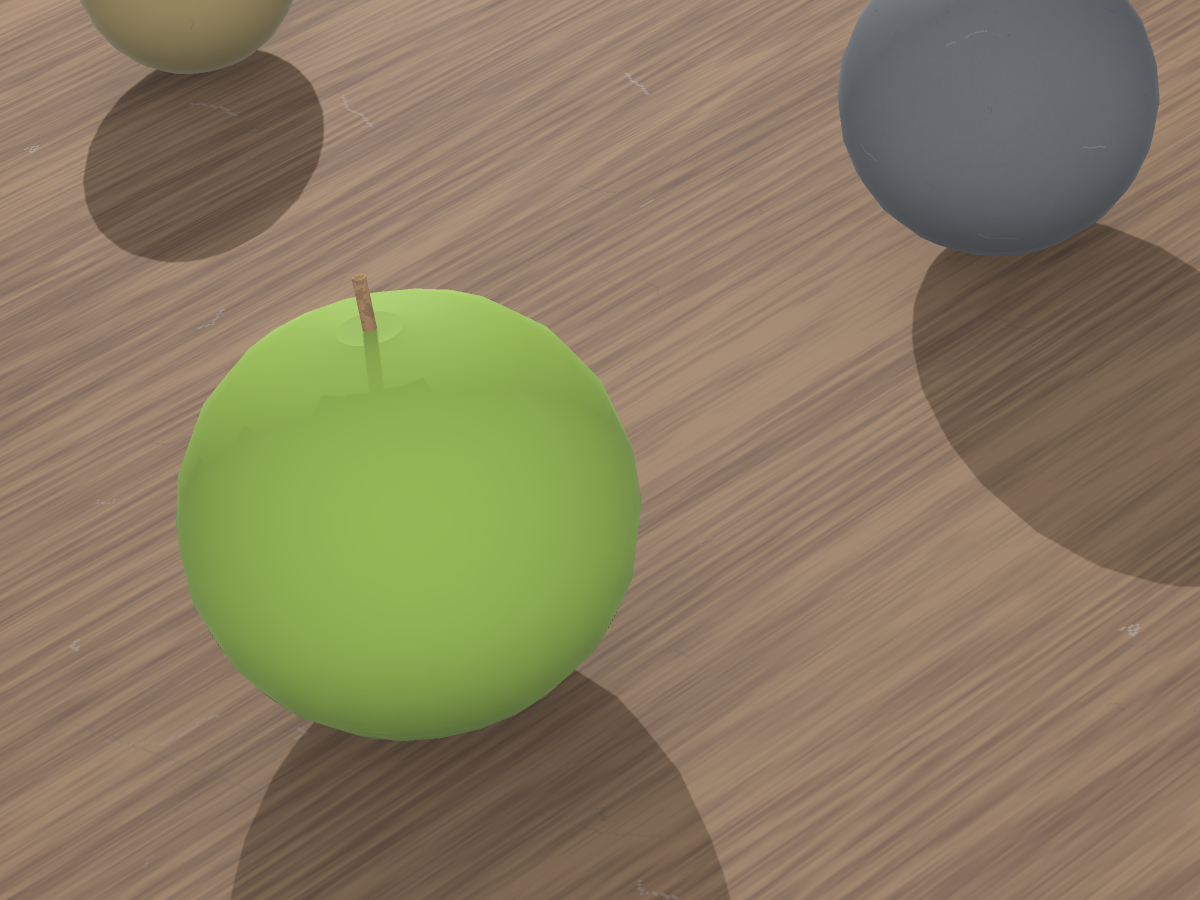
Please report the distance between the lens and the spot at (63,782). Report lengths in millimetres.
651
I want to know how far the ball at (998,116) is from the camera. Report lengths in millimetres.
721
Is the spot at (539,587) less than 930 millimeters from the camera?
yes
